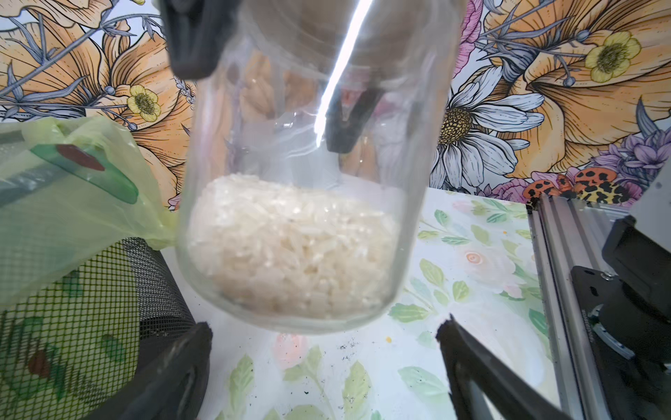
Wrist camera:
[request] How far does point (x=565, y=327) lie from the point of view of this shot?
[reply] 296 mm or so.
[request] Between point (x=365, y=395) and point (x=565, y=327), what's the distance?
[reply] roughly 266 mm
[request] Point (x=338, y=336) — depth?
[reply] 303 mm or so.
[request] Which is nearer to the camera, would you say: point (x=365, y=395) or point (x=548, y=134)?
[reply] Point (x=365, y=395) is closer to the camera.
